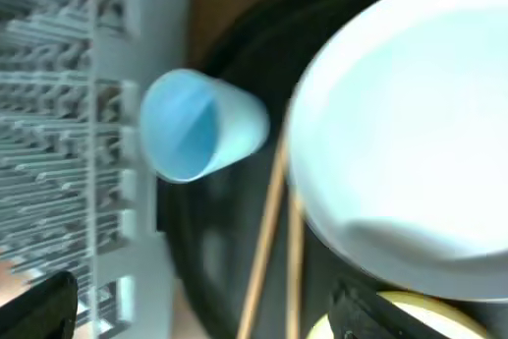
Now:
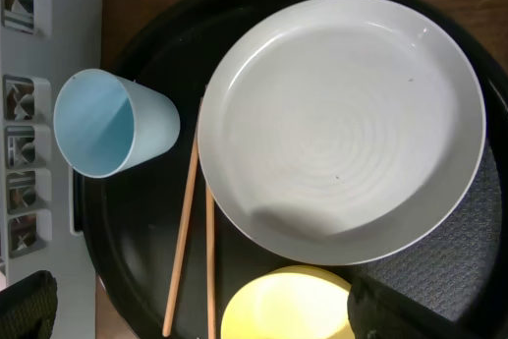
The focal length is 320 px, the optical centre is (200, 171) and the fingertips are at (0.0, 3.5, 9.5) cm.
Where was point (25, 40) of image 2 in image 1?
[116, 44]
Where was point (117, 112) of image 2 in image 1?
[202, 113]
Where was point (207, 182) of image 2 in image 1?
[296, 188]
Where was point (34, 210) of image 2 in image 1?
[120, 210]
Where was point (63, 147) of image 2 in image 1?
[148, 149]
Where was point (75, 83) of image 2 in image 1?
[162, 84]
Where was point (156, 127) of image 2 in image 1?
[242, 128]
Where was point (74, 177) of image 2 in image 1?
[157, 178]
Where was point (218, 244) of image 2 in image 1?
[306, 257]
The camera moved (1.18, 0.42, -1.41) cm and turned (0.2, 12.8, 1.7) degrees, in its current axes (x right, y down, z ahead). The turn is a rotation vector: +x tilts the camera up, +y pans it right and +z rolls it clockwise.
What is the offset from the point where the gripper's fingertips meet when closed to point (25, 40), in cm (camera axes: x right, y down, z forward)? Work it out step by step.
In image 1: (116, 44)
Lens distortion: small
With the camera's turn undone = (116, 44) rotated by (-0.2, -12.8, -1.7) degrees = (29, 38)
Shift in x = 29 − 25 = 4 px, too small to triangulate
Estimated depth ≈ 25.4 cm
Right of the camera ≈ -14.1 cm
Down from the camera ≈ -10.5 cm
From the fingertips = (right, down, depth) − fingertips = (-14.1, -10.5, 25.4) − (0.0, 3.5, 9.5) = (-14.1, -14.0, 15.9) cm
Is that point where the fingertips would close? no
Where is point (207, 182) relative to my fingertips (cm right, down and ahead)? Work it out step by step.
In image 1: (296, 188)
Lens distortion: small
With the camera's turn undone = (296, 188) rotated by (-0.2, -12.8, -1.7) degrees = (222, 187)
Shift in x = 222 − 207 = 15 px
Pixels from centre = 222 − 200 = 22 px
Depth = (focal length × move right − pixels from centre × move ahead) ÷ shift = (320 × 1.18 − 22 × (-1.41)) ÷ 15 = (377.6 − (-31.02)) ÷ 15 = 408.62 ÷ 15 = 27.2 cm
Right of the camera = (x − centre x) × depth ÷ focal length = (207 − 200) × 27.2 ÷ 320 = 0.6 cm
Down from the camera = (y − centre y) × depth ÷ focal length = (182 − 171) × 27.2 ÷ 320 = 0.9 cm
From the fingertips = (right, down, depth) − fingertips = (0.6, 0.9, 27.2) − (0.0, 3.5, 9.5) = (0.6, -2.6, 17.7) cm
Is that point where the fingertips would close? no
